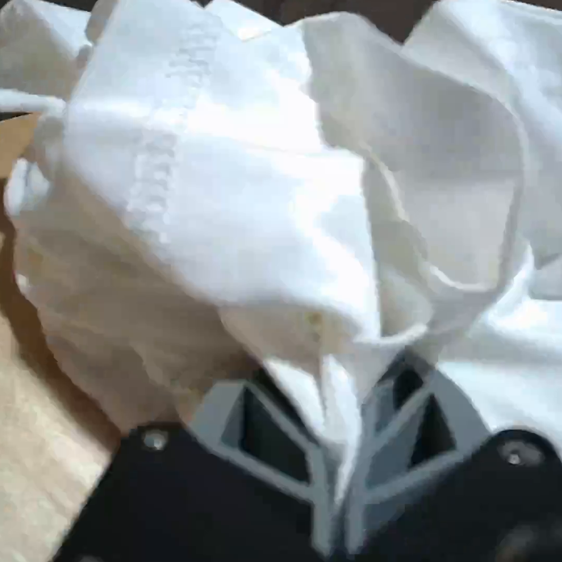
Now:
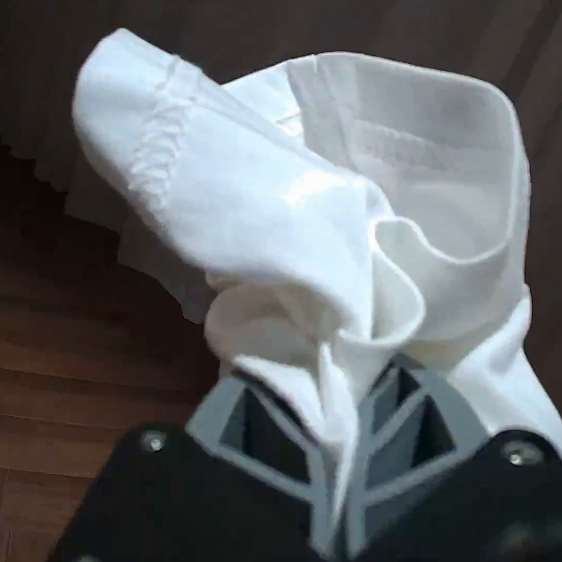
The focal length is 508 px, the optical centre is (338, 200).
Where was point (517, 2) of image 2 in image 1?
out of view
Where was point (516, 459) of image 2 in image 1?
on the gripper
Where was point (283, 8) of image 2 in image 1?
out of view
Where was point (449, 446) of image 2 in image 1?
on the gripper
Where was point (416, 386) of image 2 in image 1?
on the gripper
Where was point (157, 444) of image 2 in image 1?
on the gripper
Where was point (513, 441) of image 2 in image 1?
on the gripper
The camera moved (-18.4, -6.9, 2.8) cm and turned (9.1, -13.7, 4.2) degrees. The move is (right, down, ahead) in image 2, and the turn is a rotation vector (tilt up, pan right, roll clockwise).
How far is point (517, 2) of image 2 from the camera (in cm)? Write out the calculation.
In image 1: out of view, so can't triangulate
Depth by eye ≈ 83.1 cm
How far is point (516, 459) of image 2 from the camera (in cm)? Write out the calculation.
In image 1: it moves with the camera, so can't triangulate
Depth by eye ≈ 7.2 cm
